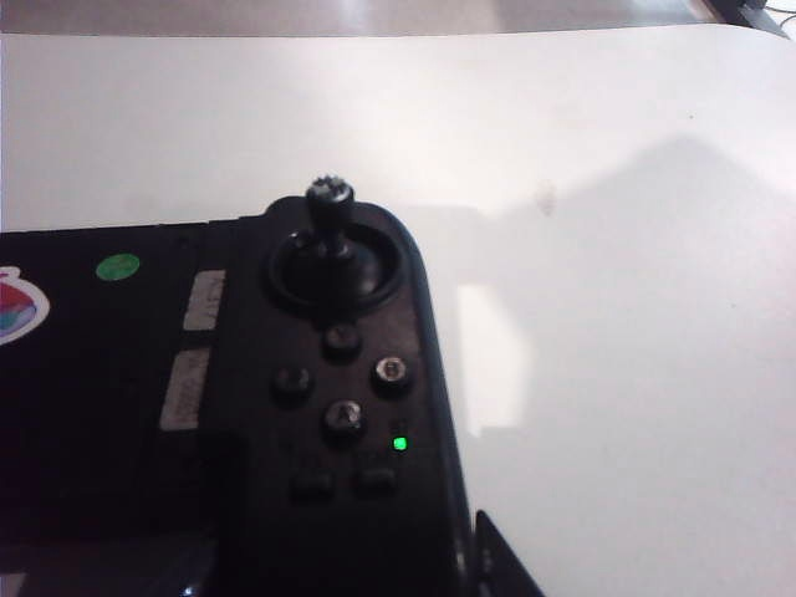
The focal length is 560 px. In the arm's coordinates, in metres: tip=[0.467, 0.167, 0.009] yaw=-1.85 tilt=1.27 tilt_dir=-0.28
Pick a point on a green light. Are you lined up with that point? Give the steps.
Green light: at (398, 443)
Spot straight below the gripper: (352, 516)
Gap right in the image ≈ 0.007 m
Gap up in the image ≈ 0.007 m
Image right, in the arm's axes = (cos(yaw), sin(yaw)) = (cos(-1.85), sin(-1.85)) = (-0.276, -0.961)
Image up, in the arm's axes = (-sin(yaw), cos(yaw)) = (0.961, -0.276)
Move = gap right × image right + gap up × image up = 0.007 × (-0.276, -0.961) + 0.007 × (0.961, -0.276) = (0.005, -0.009) m
New position = tip + move = (0.467, 0.167) + (0.005, -0.009) = (0.472, 0.158) m
Length of the move = √(0.005² + (-0.009)²) = 0.010 m
Lined up (within 0.02 m)? 0.010 < 0.02, so yes
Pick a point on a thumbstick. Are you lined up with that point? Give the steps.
Thumbstick: at (330, 205)
Spot straight below the gripper: (352, 516)
Gap right in the image ≈ -0.008 m
Gap up in the image ≈ 0.049 m
Image right, in the arm's axes = (cos(yaw), sin(yaw)) = (cos(-1.85), sin(-1.85)) = (-0.276, -0.961)
Image up, in the arm's axes = (-sin(yaw), cos(yaw)) = (0.961, -0.276)
Move = gap right × image right + gap up × image up = -0.008 × (-0.276, -0.961) + 0.049 × (0.961, -0.276) = (0.049, -0.006) m
New position = tip + move = (0.467, 0.167) + (0.049, -0.006) = (0.516, 0.161) m
Length of the move = √(0.049² + (-0.006)²) = 0.049 m
Lined up (within 0.02 m)? 0.049 ≥ 0.02, so no
